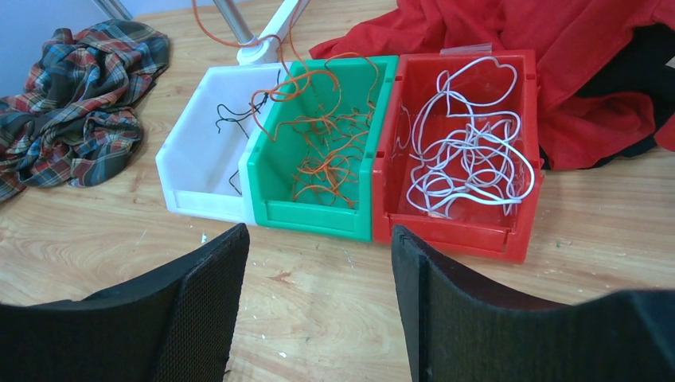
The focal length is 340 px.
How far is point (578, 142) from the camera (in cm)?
30.2
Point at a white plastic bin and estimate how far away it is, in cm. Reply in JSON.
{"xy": [204, 151], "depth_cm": 42.2}
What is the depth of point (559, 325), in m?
0.044
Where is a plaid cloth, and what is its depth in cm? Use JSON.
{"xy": [71, 133], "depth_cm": 51.1}
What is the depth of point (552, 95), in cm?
28.1
